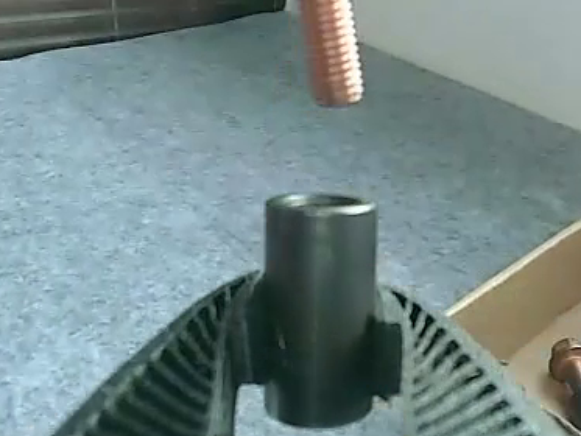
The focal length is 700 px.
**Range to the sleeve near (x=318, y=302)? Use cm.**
Approximately 11.2cm.

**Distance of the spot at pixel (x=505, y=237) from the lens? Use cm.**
Approximately 40.8cm.

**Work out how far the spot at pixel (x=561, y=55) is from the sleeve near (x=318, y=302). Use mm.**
Approximately 485mm.

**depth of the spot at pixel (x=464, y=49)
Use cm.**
Approximately 60.6cm.

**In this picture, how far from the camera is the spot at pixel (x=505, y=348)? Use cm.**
Approximately 31.2cm.

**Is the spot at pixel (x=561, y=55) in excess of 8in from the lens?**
Yes.

